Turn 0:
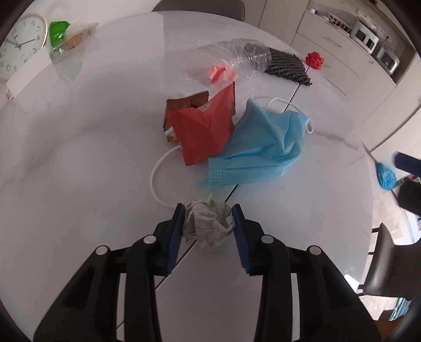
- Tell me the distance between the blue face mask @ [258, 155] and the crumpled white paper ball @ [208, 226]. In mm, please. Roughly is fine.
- 72 mm
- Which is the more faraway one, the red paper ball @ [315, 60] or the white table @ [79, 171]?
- The red paper ball
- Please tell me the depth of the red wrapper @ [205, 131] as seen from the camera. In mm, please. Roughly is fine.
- 120 mm
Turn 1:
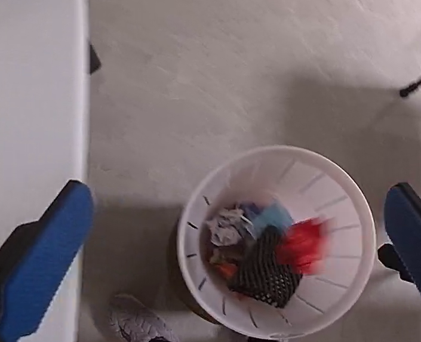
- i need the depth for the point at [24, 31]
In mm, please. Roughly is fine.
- 231 mm
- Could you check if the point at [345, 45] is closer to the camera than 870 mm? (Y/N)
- N
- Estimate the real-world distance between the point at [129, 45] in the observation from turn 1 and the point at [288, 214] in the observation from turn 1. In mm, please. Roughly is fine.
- 713 mm
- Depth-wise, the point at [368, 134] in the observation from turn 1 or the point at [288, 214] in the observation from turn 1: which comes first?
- The point at [288, 214] in the observation from turn 1
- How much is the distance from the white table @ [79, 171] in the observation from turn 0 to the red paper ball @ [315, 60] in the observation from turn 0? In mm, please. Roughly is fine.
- 522 mm
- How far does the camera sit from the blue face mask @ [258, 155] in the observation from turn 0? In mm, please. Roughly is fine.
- 131 mm
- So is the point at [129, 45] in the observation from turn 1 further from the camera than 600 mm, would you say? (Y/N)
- Y
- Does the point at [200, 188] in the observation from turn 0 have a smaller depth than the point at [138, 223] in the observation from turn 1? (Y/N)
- Y
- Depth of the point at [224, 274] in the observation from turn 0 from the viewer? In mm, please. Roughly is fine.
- 112 mm
